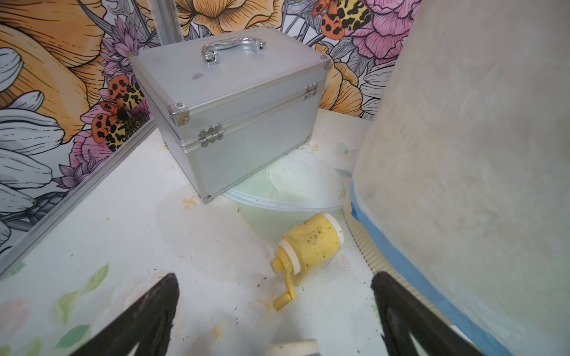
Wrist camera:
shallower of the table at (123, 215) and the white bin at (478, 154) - the white bin
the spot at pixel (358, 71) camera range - 45.0cm
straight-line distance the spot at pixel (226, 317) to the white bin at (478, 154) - 27.8cm
